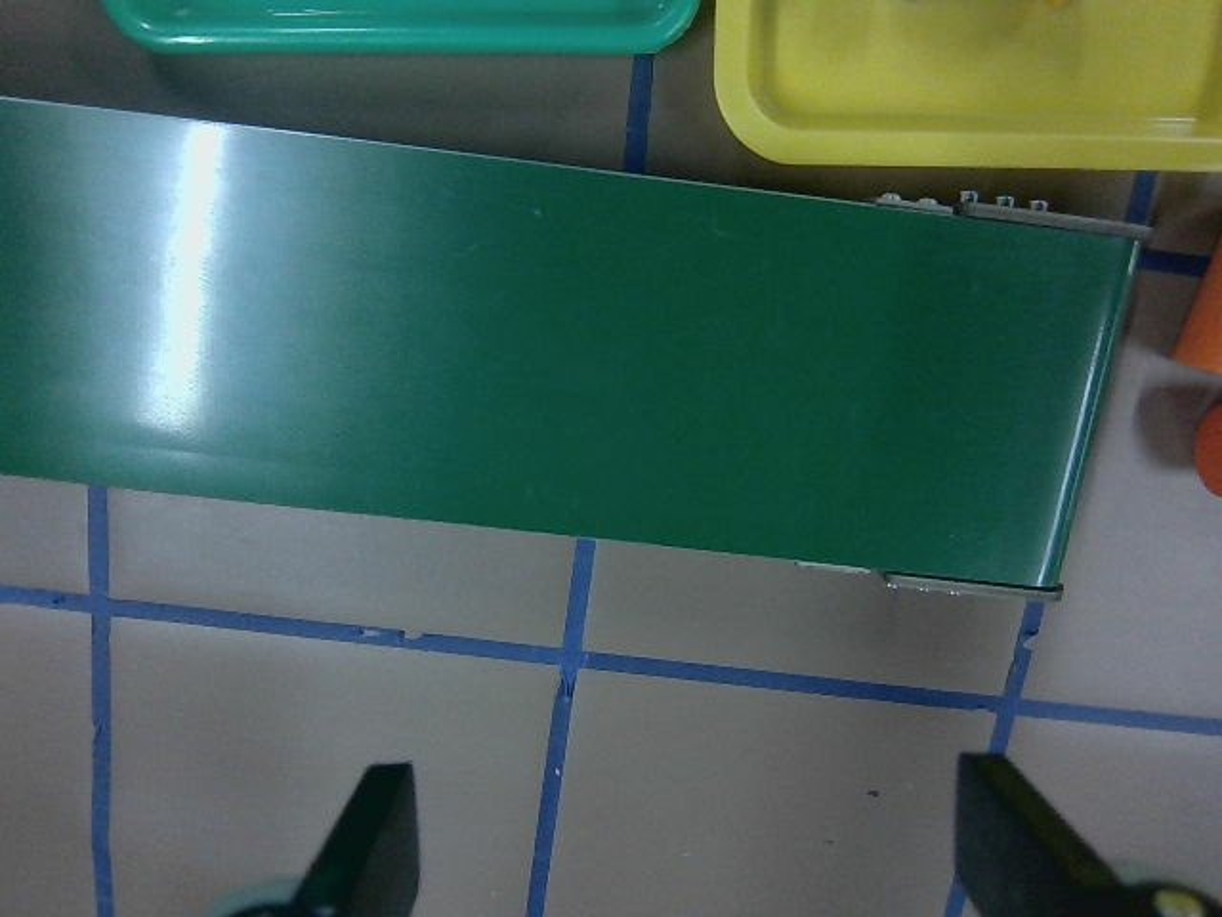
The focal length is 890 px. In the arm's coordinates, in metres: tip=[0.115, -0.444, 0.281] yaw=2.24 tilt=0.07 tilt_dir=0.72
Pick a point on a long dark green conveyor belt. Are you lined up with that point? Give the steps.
Long dark green conveyor belt: pixel (264, 316)
Going straight down, the gripper lands at: (641, 501)
Error right in the image ≈ -0.150 m
Error up in the image ≈ 0.081 m
Image right, in the arm's axes = (cos(yaw), sin(yaw)) = (cos(2.24), sin(2.24)) = (-0.620, 0.784)
Image up, in the arm's axes = (-sin(yaw), cos(yaw)) = (-0.784, -0.620)
Move = error right × image right + error up × image up = -0.150 × (-0.620, 0.784) + 0.081 × (-0.784, -0.620) = (0.029, -0.168) m
Goal = tip + move = (0.115, -0.444) + (0.029, -0.168) = (0.144, -0.612) m
Distance to move = √(0.029² + (-0.168)²) = 0.170 m
Lined up (within 0.02 m)? 0.170 ≥ 0.02, so no
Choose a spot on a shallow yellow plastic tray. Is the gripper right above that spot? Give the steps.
Shallow yellow plastic tray: pixel (1075, 85)
Going straight down, the gripper lands at: (641, 501)
Error right in the image ≈ 0.202 m
Error up in the image ≈ 0.173 m
Image right, in the arm's axes = (cos(yaw), sin(yaw)) = (cos(2.24), sin(2.24)) = (-0.620, 0.784)
Image up, in the arm's axes = (-sin(yaw), cos(yaw)) = (-0.784, -0.620)
Move = error right × image right + error up × image up = 0.202 × (-0.620, 0.784) + 0.173 × (-0.784, -0.620) = (-0.261, 0.051) m
Goal = tip + move = (0.115, -0.444) + (-0.261, 0.051) = (-0.146, -0.393) m
Distance to move = √((-0.261)² + 0.051²) = 0.266 m
Lined up (within 0.02 m)? 0.266 ≥ 0.02, so no
